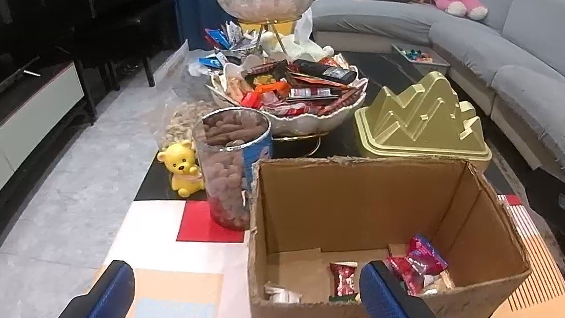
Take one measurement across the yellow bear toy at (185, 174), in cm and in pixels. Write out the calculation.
Physical size ≈ 8.4 cm
Endpoints: (171, 144), (194, 192)
Apparent size = √((194 − 171)² + (192 − 144)²) = 53 px
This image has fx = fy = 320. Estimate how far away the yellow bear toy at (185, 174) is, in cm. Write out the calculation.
Depth = focal length × physical size / apparent size = 320 × 8.4 / 53 = 50.7 cm
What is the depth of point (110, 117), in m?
1.70
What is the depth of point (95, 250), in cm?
94.8
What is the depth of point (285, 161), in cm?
29.6
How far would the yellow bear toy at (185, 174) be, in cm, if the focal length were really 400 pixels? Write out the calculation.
Depth = focal length × physical size / apparent size = 400 × 8.4 / 53 = 63.4 cm
